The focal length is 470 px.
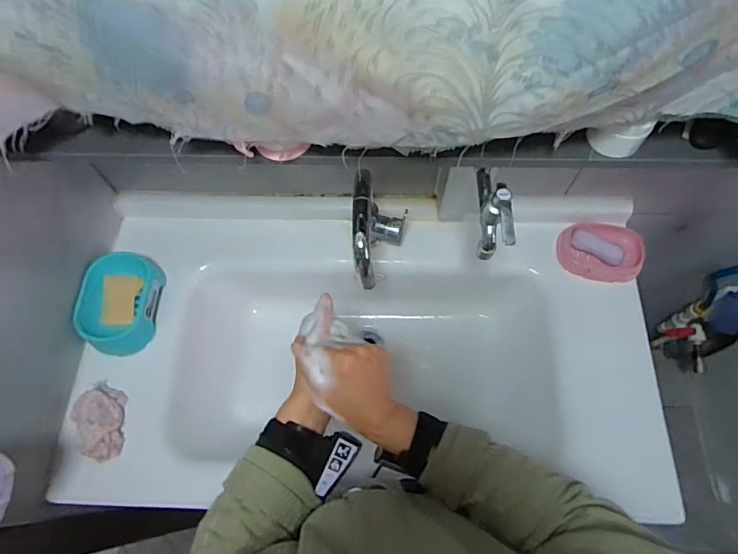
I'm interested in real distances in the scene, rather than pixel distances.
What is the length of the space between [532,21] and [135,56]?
324 mm

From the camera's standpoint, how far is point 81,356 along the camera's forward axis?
0.753 metres

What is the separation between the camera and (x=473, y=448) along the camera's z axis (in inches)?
18.31

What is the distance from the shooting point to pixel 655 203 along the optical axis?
0.818 meters

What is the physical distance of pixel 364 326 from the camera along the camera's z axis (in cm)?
90.1

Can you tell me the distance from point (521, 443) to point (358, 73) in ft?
2.114

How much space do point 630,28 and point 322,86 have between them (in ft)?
0.784

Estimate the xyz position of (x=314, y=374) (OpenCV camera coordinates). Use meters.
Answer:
(-0.057, 0.102, 0.489)

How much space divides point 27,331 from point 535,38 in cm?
71.6

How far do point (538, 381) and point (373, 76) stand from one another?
58.5 centimetres

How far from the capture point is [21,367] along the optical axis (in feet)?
2.104

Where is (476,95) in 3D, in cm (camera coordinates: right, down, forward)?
(9.2, -15.5, 40.0)

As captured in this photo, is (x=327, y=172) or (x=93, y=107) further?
(x=327, y=172)

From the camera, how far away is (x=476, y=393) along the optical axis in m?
0.834

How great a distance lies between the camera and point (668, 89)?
0.421 meters

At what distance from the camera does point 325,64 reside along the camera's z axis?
0.390 m

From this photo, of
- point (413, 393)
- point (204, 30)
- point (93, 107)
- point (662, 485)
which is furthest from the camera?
point (413, 393)

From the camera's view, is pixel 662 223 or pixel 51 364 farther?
pixel 662 223

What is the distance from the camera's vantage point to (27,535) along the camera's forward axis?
0.670 metres

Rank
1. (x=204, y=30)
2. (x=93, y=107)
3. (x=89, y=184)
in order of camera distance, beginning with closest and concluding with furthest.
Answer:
(x=204, y=30)
(x=93, y=107)
(x=89, y=184)

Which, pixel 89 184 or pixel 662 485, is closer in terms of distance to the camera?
pixel 662 485

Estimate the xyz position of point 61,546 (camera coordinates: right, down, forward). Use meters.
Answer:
(-0.474, 0.416, 0.720)

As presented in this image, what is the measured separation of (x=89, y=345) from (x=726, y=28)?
0.887m
